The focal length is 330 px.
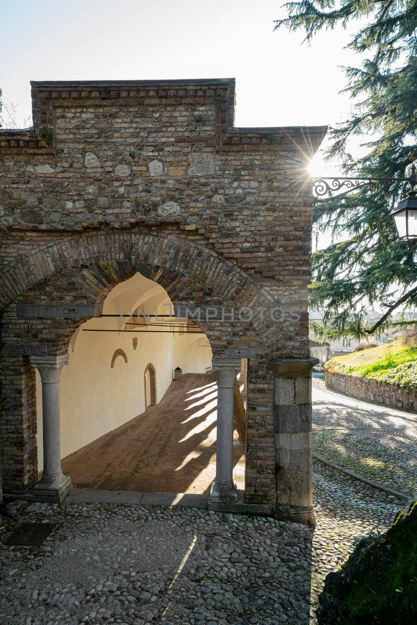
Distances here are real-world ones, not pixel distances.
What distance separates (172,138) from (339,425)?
904 cm

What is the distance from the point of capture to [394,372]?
12.6 metres

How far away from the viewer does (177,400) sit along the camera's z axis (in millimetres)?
12961

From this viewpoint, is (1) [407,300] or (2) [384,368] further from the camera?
(2) [384,368]

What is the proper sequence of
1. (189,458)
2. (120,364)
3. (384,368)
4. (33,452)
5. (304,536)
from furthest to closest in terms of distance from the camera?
(384,368), (120,364), (189,458), (33,452), (304,536)

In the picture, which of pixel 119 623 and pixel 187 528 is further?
pixel 187 528

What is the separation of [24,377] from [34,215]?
2426 mm

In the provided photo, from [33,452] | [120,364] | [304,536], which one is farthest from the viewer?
[120,364]

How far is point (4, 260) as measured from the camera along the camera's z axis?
190 inches

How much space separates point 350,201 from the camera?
10523 mm

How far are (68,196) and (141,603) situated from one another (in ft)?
16.4

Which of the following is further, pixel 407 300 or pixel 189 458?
pixel 407 300

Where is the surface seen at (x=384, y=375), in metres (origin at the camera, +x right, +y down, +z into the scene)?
(7.00, 2.50, 13.04)

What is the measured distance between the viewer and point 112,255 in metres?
4.77

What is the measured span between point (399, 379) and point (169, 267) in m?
10.9

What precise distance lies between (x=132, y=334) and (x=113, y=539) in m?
6.66

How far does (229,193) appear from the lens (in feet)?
15.2

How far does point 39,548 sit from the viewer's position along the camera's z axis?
405 centimetres

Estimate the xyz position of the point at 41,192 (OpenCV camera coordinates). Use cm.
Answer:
(-242, -173, 474)

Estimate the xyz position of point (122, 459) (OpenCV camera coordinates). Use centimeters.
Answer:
(-178, 303, 677)

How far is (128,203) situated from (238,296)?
2053 millimetres

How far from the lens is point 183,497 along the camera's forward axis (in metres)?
5.08

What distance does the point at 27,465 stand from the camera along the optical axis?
5008mm
